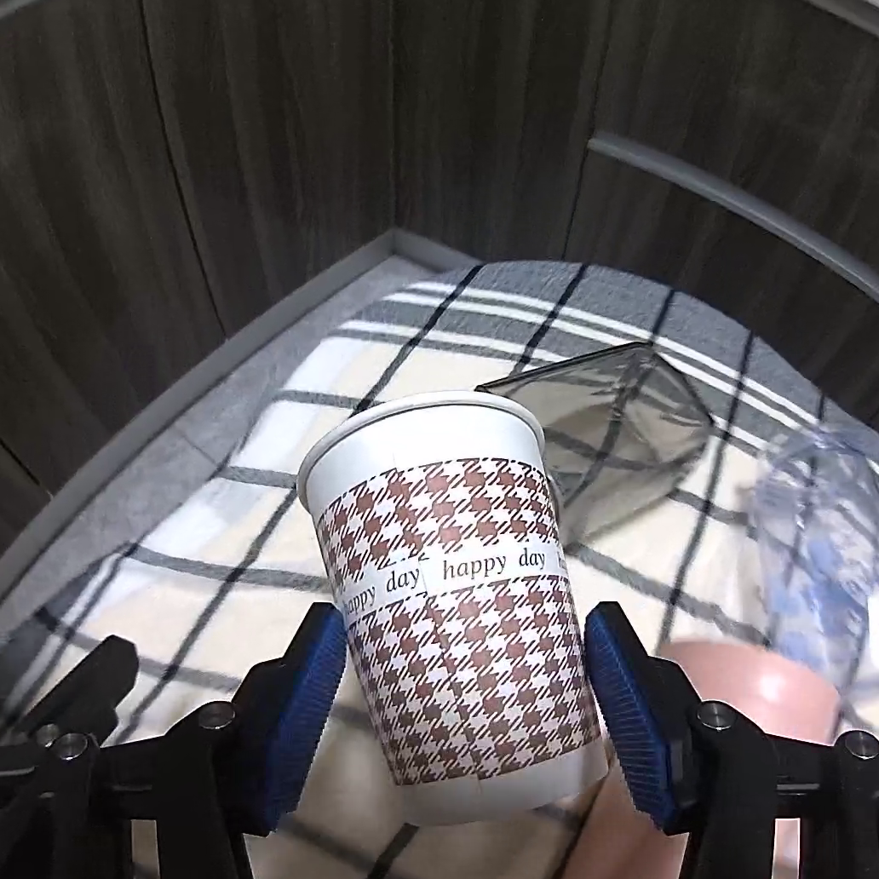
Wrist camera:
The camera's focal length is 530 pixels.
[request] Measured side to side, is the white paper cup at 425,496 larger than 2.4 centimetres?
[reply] yep
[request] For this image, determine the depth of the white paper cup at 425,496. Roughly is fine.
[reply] Its depth is about 10 centimetres.
